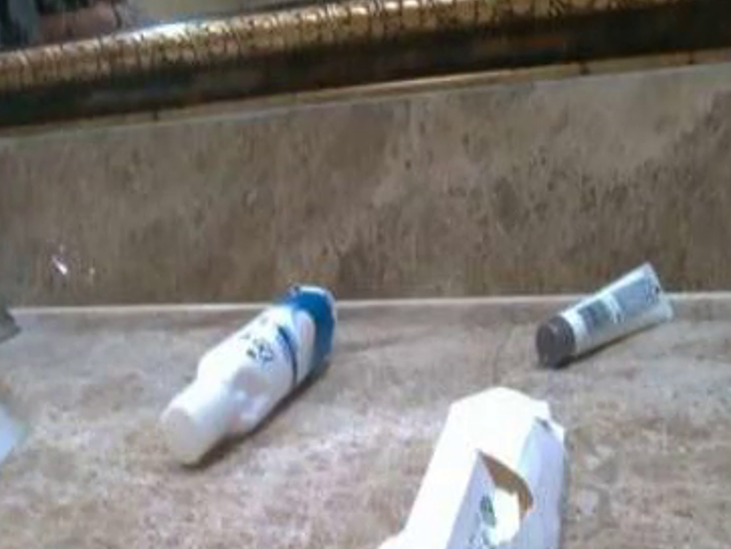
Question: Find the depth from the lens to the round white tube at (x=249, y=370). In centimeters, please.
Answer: In this image, the depth of the round white tube at (x=249, y=370) is roughly 35.8 centimeters.

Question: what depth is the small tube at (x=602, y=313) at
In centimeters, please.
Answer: The camera sees the small tube at (x=602, y=313) at a depth of 41.2 centimeters.

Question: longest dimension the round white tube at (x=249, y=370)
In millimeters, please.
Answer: The estimated length of the round white tube at (x=249, y=370) is 135 millimeters.

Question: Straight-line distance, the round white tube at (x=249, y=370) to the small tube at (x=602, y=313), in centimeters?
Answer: The distance of the round white tube at (x=249, y=370) from the small tube at (x=602, y=313) is about 21.9 centimeters.

